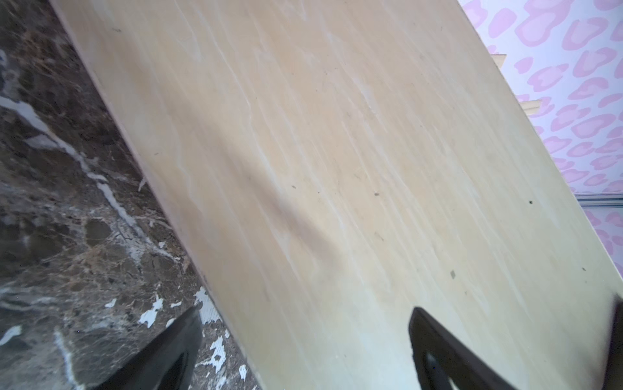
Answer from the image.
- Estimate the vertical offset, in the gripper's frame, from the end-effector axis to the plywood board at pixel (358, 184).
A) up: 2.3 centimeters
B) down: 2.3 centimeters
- A) up: 2.3 centimeters
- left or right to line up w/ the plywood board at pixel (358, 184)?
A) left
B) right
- B) right
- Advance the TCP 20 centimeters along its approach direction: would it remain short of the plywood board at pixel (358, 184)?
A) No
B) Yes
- A) No
